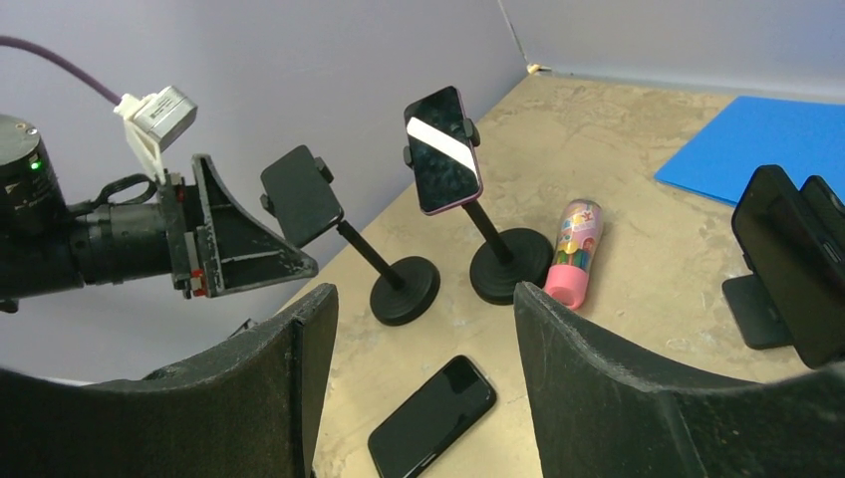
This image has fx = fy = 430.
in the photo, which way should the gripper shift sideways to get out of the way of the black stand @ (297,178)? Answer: Right
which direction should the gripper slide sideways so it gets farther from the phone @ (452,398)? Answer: Left
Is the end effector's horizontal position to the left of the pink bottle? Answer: Yes
